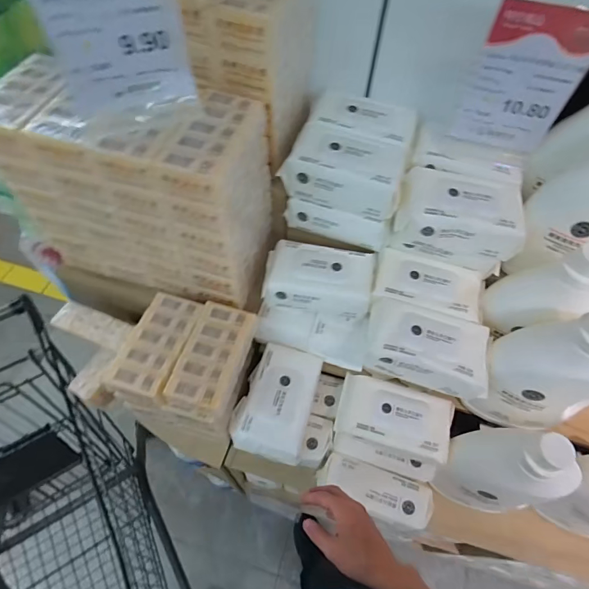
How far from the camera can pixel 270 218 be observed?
2.404 feet

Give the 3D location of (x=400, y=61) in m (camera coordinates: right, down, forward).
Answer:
(0.178, -0.390, 0.645)

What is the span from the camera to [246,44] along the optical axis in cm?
51.7

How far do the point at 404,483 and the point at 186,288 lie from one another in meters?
0.52

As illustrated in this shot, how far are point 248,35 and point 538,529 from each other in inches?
51.63

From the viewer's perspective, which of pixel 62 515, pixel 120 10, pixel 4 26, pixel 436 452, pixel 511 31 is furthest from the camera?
pixel 62 515

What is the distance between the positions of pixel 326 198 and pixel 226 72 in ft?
0.77

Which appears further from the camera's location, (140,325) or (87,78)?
(140,325)

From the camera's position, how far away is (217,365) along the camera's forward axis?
60.8 cm

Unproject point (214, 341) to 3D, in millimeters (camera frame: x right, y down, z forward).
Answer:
(-128, 77, 631)

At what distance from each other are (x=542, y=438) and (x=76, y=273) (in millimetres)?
853

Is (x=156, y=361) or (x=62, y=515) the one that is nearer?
(x=156, y=361)

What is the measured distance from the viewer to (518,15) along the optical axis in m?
0.48

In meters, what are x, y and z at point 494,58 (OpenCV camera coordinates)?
(0.279, -0.329, 0.531)

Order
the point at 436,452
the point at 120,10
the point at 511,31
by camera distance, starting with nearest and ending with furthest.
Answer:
the point at 120,10 → the point at 511,31 → the point at 436,452

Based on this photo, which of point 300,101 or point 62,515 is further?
point 62,515

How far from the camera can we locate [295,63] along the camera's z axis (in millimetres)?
624

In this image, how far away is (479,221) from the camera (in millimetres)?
573

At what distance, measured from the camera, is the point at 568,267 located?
21.81 inches

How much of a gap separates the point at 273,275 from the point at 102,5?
0.40 metres

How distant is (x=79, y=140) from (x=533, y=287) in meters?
0.69

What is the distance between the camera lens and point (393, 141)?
65.1cm

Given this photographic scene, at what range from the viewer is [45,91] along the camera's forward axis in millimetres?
553
